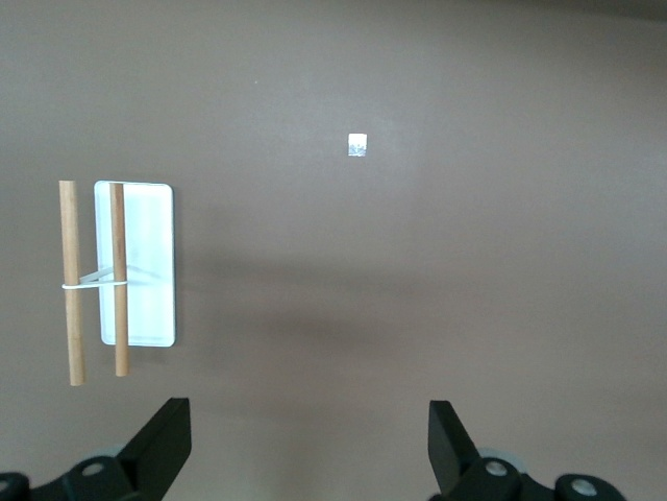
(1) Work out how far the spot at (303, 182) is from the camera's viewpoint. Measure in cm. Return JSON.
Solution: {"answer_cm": 57.2}
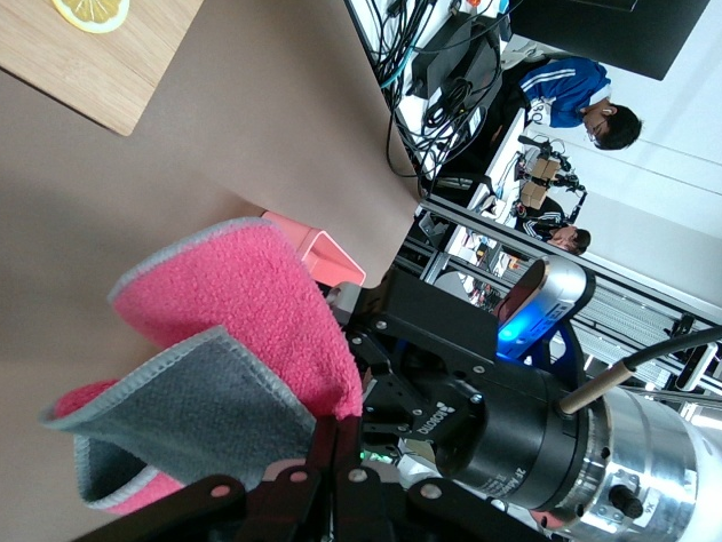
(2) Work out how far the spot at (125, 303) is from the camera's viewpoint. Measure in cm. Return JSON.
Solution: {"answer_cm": 16.0}
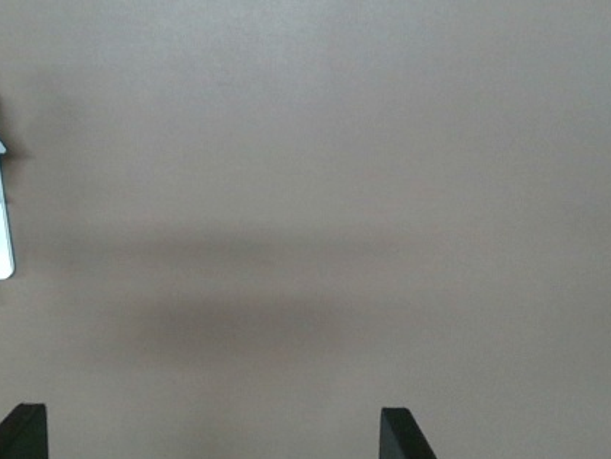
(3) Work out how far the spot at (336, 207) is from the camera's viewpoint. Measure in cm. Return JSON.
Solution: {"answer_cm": 59.2}
